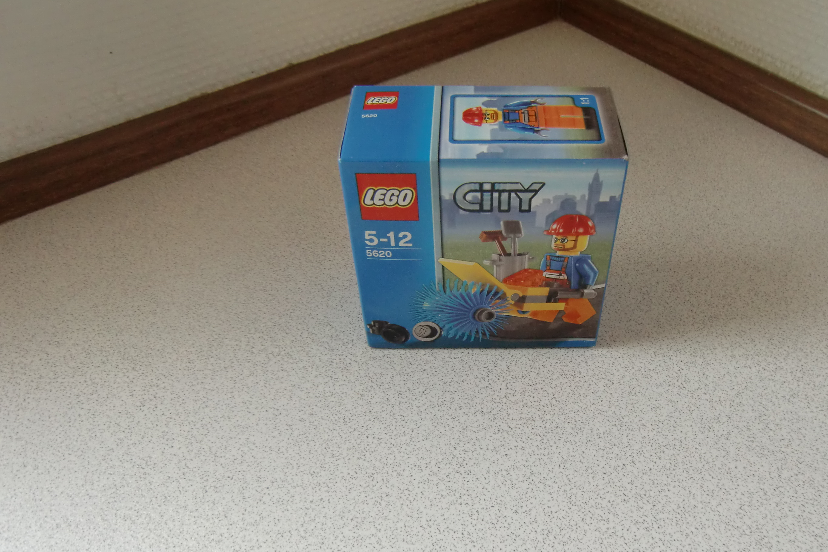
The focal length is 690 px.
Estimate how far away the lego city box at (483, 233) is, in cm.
26.5
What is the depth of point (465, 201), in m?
0.243
